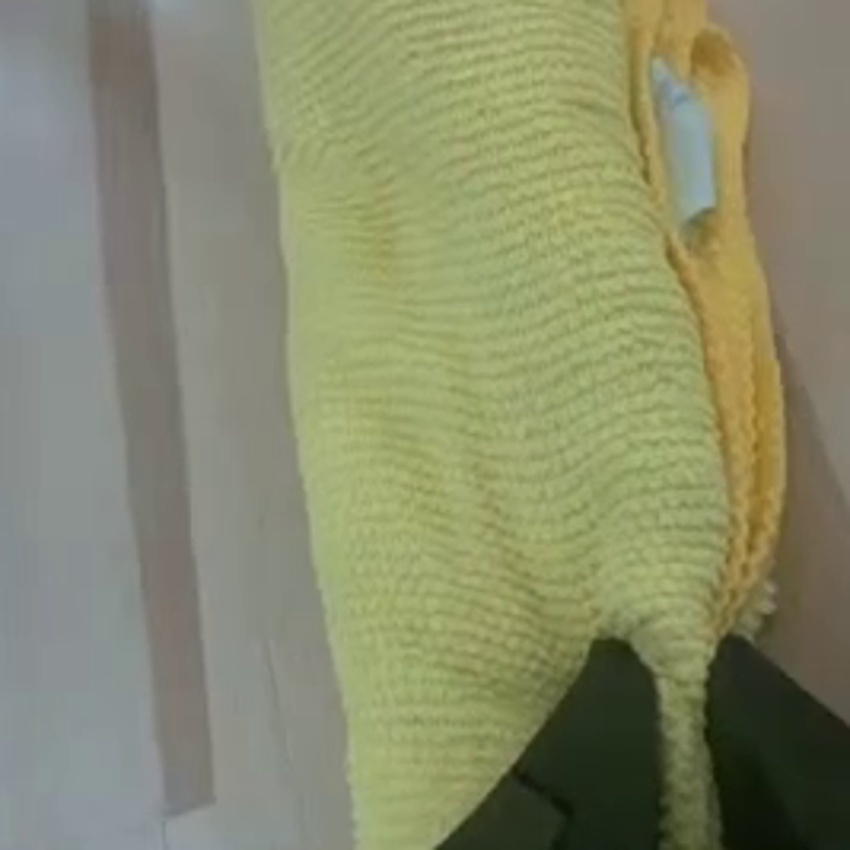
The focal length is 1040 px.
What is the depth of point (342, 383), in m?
0.126
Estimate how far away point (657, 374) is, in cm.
11.1
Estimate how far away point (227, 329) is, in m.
0.147
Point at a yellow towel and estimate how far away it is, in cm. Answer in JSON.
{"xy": [485, 405], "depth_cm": 11.9}
